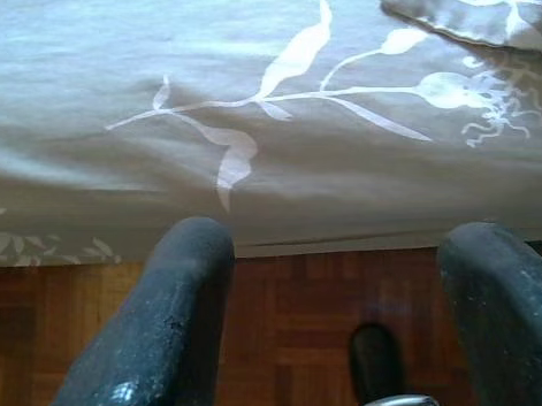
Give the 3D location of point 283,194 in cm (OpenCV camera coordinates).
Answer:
(0.8, -0.5, 30.6)

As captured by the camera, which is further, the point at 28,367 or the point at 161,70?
the point at 28,367

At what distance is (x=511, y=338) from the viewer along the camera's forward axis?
0.069 metres

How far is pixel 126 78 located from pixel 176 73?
3.4cm

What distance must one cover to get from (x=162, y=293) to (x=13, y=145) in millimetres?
303

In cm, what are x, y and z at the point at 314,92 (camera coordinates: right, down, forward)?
(2.7, -6.7, 28.1)

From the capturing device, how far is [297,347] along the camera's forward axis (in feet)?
2.345

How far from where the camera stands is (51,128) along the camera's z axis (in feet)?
1.034

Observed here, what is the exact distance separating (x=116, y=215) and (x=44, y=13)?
14.4 cm

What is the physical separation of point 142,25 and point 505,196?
0.258 metres

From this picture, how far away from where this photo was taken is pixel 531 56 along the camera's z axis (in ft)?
0.839

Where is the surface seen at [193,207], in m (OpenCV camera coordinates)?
(-0.053, 0.003, 0.323)

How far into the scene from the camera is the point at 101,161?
31.5cm

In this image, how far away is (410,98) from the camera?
0.271 meters

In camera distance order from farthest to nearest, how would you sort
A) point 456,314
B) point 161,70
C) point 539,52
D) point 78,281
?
point 78,281 → point 161,70 → point 539,52 → point 456,314

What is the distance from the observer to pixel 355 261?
0.697m

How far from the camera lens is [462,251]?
0.092 metres

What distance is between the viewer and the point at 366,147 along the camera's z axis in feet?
0.925

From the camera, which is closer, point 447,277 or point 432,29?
point 447,277

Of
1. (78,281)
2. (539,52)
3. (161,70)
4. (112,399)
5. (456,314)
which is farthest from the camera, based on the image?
(78,281)

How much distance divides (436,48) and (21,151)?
0.279m

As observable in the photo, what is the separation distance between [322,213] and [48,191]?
19.3cm

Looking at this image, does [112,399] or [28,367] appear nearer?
[112,399]
